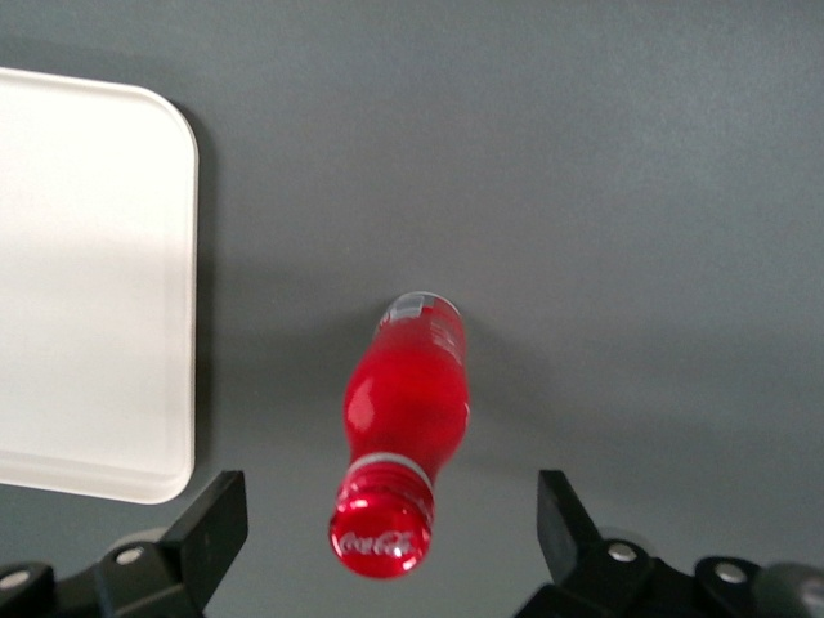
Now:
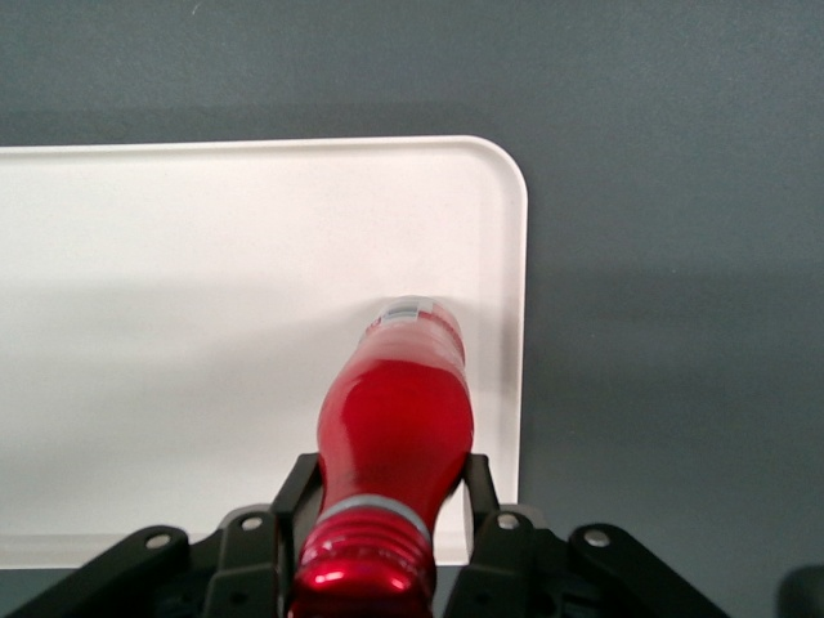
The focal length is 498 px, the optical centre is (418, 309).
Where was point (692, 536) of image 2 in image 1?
hidden
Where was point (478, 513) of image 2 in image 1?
on the gripper
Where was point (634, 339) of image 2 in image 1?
[314, 312]
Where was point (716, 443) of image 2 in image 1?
hidden
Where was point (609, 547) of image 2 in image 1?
on the gripper
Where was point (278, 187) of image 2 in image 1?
out of view
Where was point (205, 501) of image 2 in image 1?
out of view
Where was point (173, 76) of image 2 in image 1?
out of view
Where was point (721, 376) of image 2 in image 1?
hidden
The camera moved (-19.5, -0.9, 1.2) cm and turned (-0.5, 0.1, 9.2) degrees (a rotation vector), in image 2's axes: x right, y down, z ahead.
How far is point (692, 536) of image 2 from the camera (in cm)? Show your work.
Same point in image 1: hidden, so can't triangulate
Depth by eye: about 33.6 cm
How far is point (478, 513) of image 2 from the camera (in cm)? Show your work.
Same point in image 1: it moves with the camera, so can't triangulate
Depth by eye: about 11.5 cm
